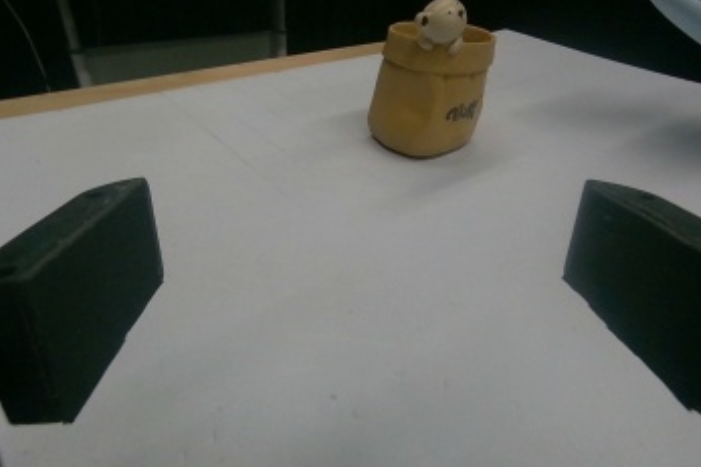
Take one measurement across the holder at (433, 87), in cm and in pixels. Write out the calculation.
True size ≈ 7.4 cm
Edges: (378, 78), (481, 100)
Apparent size = √((481 − 378)² + (100 − 78)²) = 105 px
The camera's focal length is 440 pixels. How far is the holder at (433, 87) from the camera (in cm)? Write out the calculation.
Distance = focal length × true size ÷ apparent size = 440 × 7.4 ÷ 105 = 31.0 cm
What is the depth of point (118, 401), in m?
0.15
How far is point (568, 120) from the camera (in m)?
0.39
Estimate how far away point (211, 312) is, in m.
0.19
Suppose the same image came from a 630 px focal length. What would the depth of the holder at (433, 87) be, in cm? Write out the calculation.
Distance = focal length × true size ÷ apparent size = 630 × 7.4 ÷ 105 = 44.4 cm
